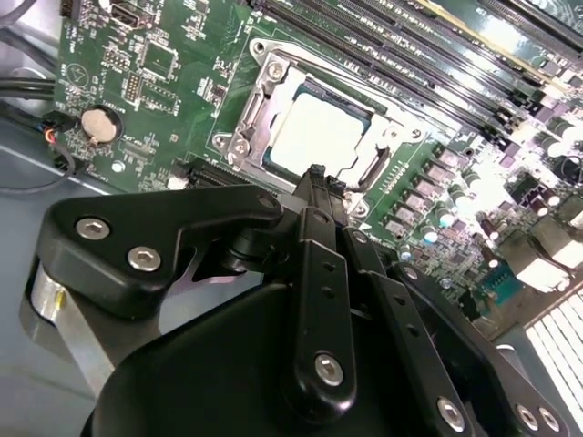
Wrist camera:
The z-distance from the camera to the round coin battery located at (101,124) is 0.204 metres.
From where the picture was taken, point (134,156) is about 0.220 metres away.
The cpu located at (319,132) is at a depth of 0.192 metres.
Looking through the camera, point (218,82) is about 0.191 metres away.
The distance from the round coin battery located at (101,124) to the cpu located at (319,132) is 0.123 metres.
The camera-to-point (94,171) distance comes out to 0.229 metres.
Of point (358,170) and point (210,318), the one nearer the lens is point (210,318).
